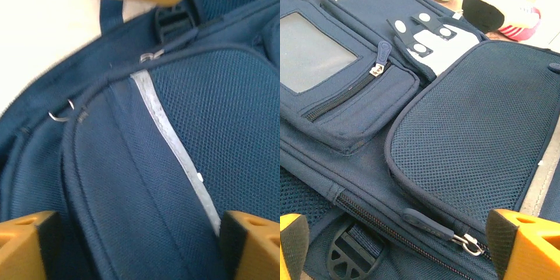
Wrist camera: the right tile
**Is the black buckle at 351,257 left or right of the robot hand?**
Pretty sure it's left.

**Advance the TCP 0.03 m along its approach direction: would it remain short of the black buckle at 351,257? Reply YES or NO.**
NO.

